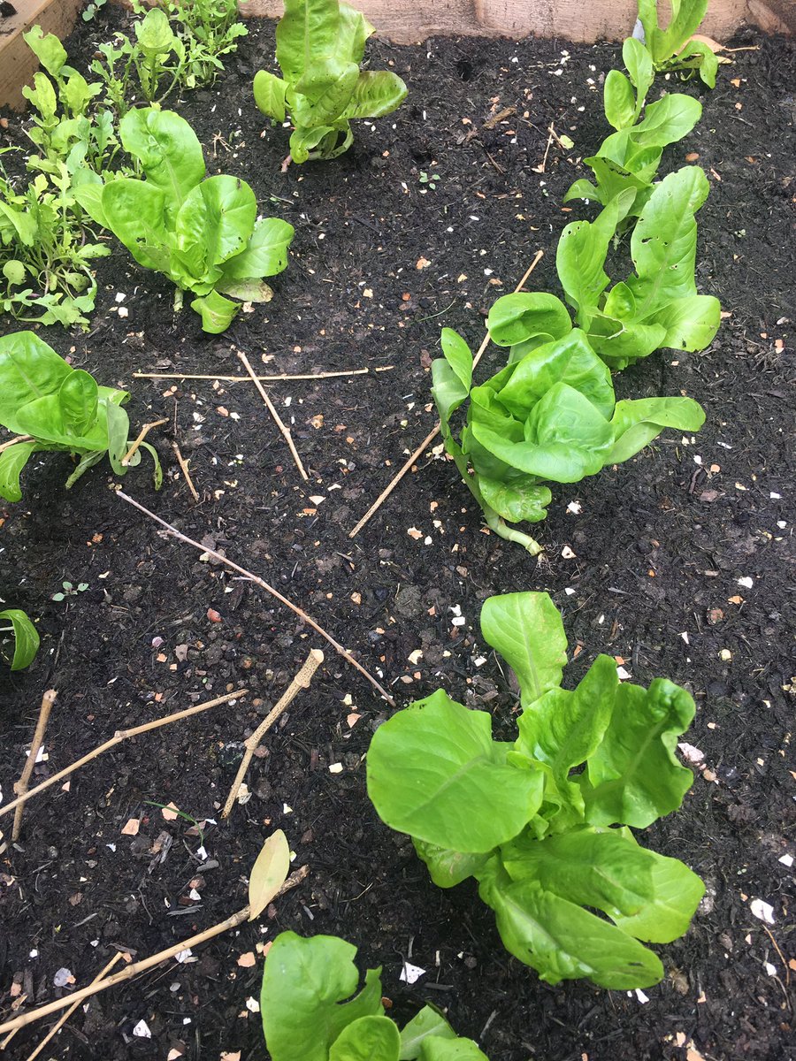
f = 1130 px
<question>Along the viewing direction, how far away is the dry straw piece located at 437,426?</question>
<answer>Approx. 70.5 centimeters</answer>
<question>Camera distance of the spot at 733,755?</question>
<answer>Approx. 58.2 centimeters</answer>
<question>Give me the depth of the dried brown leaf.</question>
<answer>Approx. 53.8 centimeters</answer>
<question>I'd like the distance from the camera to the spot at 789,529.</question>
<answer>Approx. 66.8 centimeters</answer>
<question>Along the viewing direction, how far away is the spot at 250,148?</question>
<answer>Approx. 86.5 centimeters</answer>
